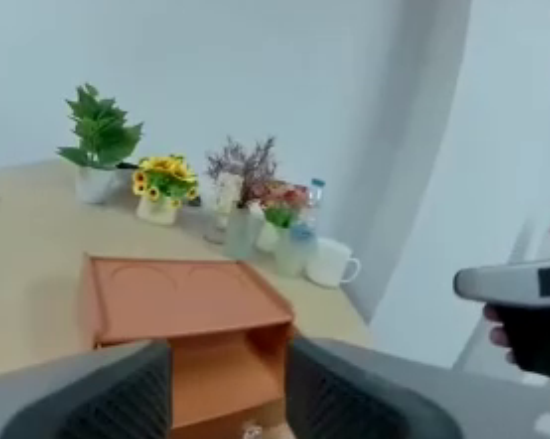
Input: If I'm looking through this camera, how far away is the box at pixel 187,322?
Output: 30.4 cm
Input: How much further away from here is the point at 314,124 than the point at 286,225?
Output: 35.5 cm
Input: farther from camera: the point at 54,263 or the point at 50,191?
Output: the point at 50,191
